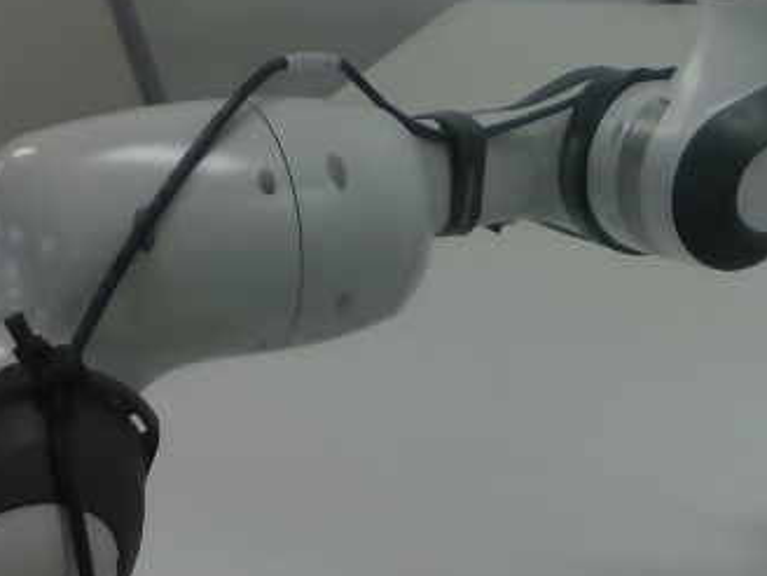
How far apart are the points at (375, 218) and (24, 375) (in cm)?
15.2
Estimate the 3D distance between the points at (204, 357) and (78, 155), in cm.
9.7
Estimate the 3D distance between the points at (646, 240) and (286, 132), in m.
0.23
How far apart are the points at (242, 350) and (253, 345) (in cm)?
0.5
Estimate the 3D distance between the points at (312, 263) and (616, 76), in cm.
28.2
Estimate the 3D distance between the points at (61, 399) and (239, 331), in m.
0.08
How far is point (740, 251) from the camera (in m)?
0.72
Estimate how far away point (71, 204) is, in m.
0.53
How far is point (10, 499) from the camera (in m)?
0.49
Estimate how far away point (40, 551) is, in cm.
49.5
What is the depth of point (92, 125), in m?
0.56
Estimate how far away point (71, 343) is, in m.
0.54
